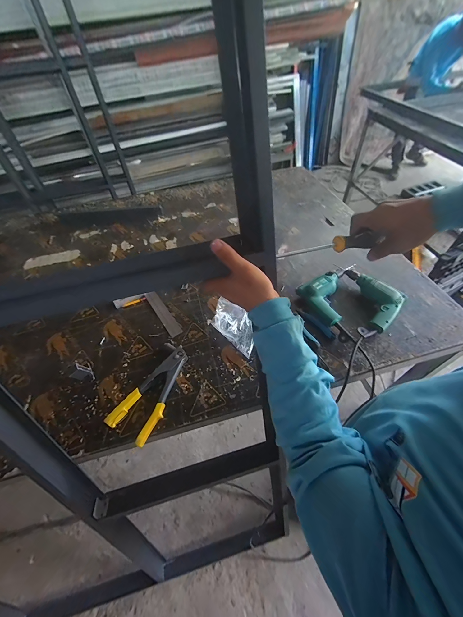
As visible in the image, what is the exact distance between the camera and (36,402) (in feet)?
2.110

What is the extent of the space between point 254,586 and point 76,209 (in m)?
1.877

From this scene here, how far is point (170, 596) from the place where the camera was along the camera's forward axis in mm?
954

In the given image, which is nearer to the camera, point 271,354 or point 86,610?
point 271,354

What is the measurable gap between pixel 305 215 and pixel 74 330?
1027mm

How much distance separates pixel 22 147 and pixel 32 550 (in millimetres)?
2286

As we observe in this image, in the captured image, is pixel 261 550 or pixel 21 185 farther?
pixel 21 185

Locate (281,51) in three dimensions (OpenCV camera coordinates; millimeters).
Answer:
(374, -1903, 1829)

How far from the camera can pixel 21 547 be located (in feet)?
3.492

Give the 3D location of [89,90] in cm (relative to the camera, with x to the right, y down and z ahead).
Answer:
(-89.3, -137.2, 155.3)

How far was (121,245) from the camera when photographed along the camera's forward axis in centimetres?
106.8

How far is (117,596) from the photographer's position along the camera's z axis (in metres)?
0.953

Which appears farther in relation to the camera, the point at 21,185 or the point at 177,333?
the point at 21,185

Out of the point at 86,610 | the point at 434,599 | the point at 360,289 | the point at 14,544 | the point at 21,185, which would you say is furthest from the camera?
the point at 21,185

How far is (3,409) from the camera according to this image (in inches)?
17.39

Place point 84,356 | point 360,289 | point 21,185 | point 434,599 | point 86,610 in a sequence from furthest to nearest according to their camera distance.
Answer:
1. point 21,185
2. point 86,610
3. point 360,289
4. point 84,356
5. point 434,599

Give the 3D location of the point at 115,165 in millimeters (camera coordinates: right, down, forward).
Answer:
(-847, -1040, 1799)

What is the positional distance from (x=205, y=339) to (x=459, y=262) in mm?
1787

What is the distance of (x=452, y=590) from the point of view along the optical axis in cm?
14.8

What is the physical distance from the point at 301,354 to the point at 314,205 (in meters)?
1.054

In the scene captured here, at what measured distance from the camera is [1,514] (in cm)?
115.8

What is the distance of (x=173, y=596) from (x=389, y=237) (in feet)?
4.688

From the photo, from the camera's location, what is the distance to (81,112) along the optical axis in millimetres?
1578
